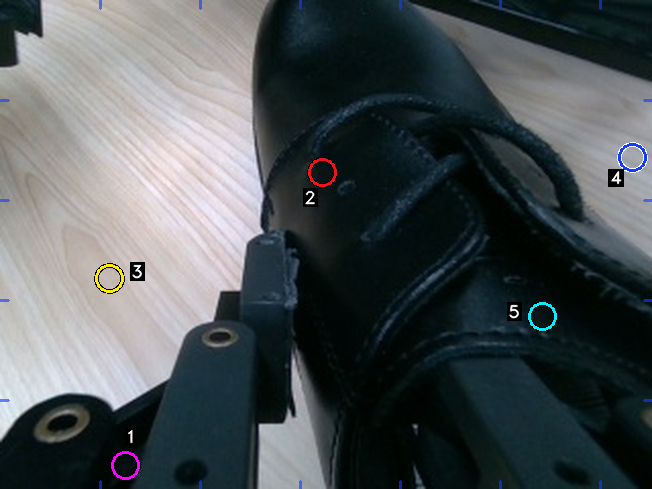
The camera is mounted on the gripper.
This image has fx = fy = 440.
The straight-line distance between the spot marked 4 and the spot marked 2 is 6.0 inches.
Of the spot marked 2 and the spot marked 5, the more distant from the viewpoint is the spot marked 2.
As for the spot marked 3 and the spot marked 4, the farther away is the spot marked 3.
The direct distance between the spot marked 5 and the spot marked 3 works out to 8.3 inches.
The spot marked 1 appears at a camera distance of 2.3 inches.
